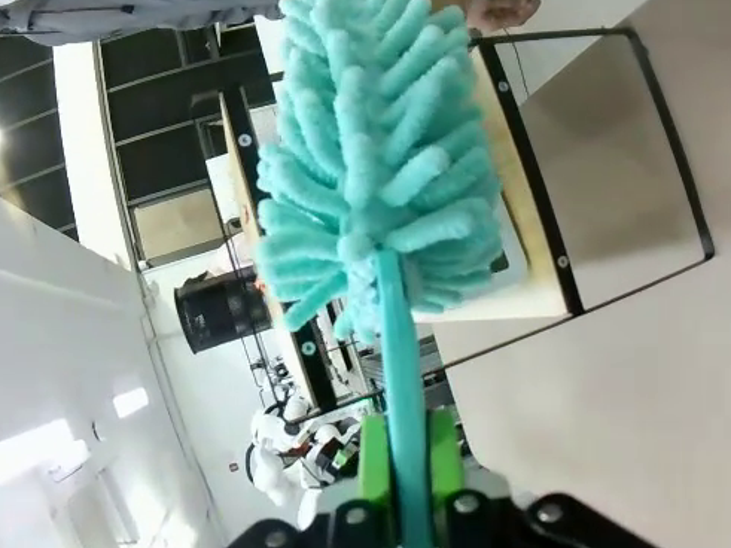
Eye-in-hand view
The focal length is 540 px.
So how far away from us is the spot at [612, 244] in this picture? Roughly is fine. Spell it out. fifty-nine centimetres
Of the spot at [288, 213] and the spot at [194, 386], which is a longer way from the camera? the spot at [194, 386]
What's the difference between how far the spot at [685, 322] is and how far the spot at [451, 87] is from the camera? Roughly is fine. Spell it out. thirty-five centimetres
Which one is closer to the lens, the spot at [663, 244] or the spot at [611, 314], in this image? the spot at [663, 244]
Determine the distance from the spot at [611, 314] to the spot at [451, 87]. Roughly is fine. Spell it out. fifty-eight centimetres
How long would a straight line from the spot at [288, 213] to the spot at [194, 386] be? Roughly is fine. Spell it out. five hundred eighteen centimetres
